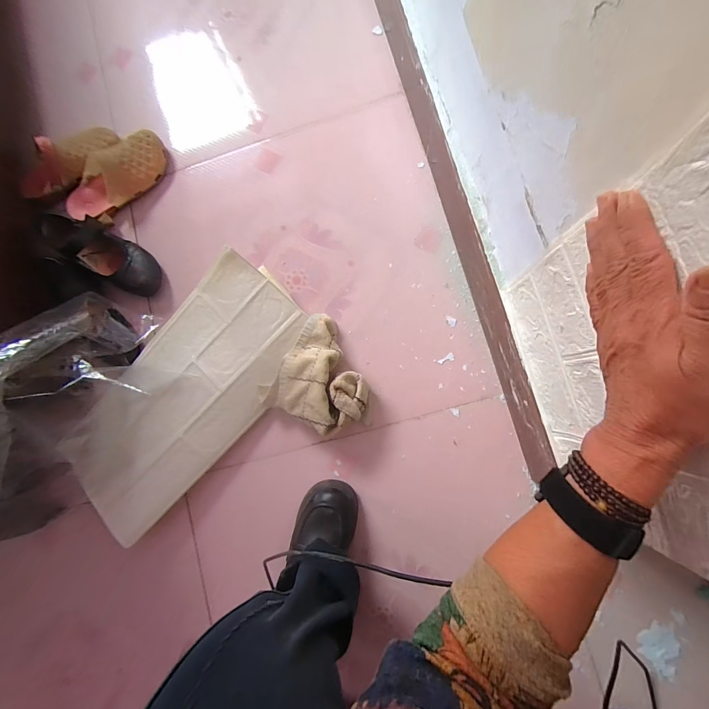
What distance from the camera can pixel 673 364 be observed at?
193mm

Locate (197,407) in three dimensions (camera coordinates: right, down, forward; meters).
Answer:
(-0.269, 0.091, 0.581)

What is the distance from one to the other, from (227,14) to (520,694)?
43.75 inches

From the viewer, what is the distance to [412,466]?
58.2 cm

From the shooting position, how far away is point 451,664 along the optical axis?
218mm

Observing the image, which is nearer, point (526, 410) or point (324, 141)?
point (526, 410)

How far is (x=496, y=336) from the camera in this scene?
526 millimetres

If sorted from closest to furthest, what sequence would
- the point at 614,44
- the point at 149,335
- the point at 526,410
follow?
the point at 614,44
the point at 526,410
the point at 149,335

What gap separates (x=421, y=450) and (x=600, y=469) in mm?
374

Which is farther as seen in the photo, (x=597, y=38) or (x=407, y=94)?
(x=407, y=94)

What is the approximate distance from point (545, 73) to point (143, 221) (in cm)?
72.2

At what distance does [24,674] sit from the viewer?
0.620m

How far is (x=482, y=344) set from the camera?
0.584m

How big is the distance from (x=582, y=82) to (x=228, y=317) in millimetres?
535

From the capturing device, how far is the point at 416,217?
2.046 ft

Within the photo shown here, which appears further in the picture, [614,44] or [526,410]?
[526,410]

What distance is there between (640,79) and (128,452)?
0.762 meters

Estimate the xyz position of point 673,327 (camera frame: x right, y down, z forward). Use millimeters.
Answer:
(187, -16, 198)

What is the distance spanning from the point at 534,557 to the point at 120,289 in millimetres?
780

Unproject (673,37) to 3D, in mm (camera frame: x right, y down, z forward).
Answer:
(168, -167, 178)

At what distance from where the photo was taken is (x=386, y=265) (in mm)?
626

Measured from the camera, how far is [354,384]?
56.2 cm

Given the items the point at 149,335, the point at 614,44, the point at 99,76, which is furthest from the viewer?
the point at 99,76
